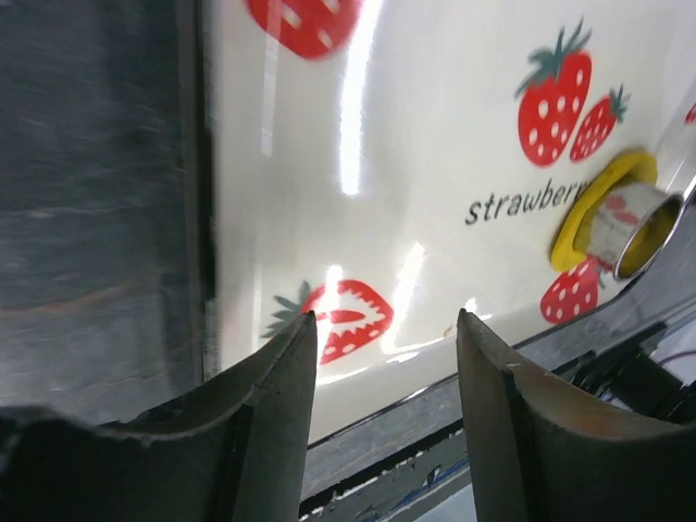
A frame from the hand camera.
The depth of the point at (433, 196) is 19.1 centimeters.
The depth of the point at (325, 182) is 15.9 centimeters.
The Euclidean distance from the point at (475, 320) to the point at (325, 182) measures 6.7 centimeters.
